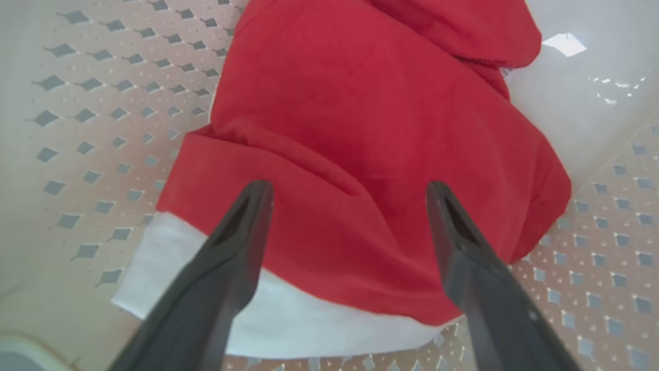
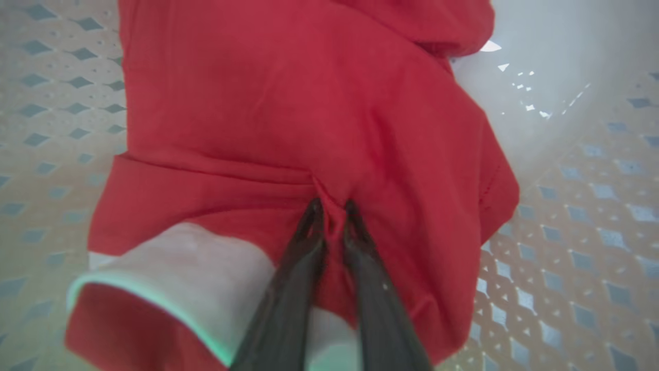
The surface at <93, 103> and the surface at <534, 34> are 0.229m apart.
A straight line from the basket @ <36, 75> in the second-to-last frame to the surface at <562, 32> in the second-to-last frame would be 0.249m long.
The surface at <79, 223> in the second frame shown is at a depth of 0.115m.
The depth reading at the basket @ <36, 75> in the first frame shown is 0.145m.
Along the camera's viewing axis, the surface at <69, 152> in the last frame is 0.117m out.
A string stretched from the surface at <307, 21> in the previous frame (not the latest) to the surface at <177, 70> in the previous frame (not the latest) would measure 0.089m.
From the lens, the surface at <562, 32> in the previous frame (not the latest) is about 0.202m away.
